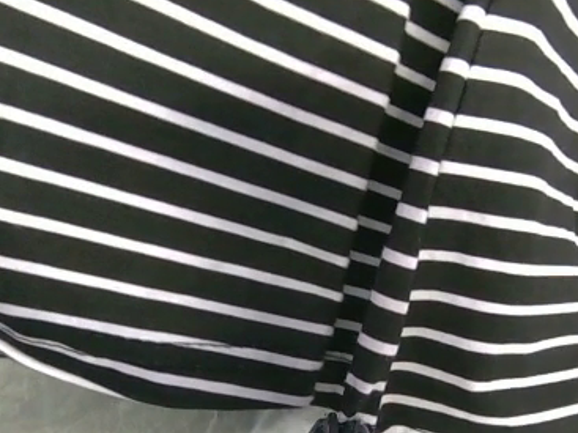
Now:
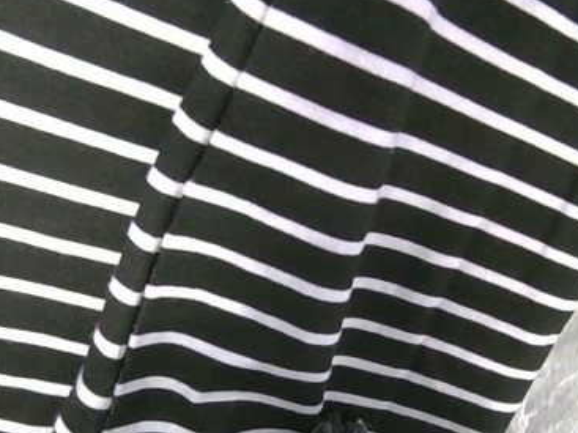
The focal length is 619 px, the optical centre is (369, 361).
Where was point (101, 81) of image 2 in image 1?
[45, 122]
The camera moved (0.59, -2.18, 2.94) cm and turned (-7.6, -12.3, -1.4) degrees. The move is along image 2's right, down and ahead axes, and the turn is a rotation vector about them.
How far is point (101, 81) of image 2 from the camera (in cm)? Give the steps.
In image 1: (45, 122)
Lens distortion: small
Corrected for the turn = (45, 122) rotated by (7.6, 12.3, 1.4) degrees = (192, 41)
Disparity in x = 192 - 101 = 91 px
Pixels from centre = 192 - 369 = -177 px
Depth = (focal length * move right - pixels from centre * move ahead) / disparity = (619 * 0.59 - (-177) * 2.94) / 91 = (365.21 - (-520.38)) / 91 = 885.59 / 91 = 9.7 cm
